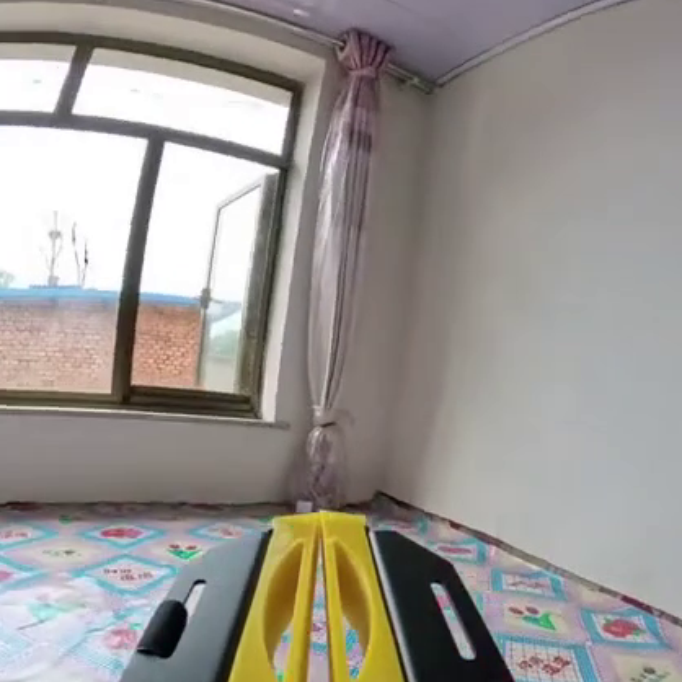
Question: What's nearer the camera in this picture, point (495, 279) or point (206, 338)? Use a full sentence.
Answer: In the depth comparison of point (495, 279) and point (206, 338), the closer one is point (495, 279).

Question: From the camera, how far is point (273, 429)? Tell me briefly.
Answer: The depth at point (273, 429) is 2.00 metres.

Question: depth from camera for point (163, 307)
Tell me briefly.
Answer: Point (163, 307) appears at a camera distance of 2.10 metres.

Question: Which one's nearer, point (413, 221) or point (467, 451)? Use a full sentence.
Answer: Weighing point (413, 221) against point (467, 451) for camera distance, the nearer is point (467, 451).

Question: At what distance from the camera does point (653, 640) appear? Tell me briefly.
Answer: Point (653, 640) sits 0.87 metres from the camera.

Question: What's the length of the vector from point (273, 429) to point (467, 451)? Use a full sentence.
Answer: Point (467, 451) lies at a distance from point (273, 429) of about 0.85 metres.

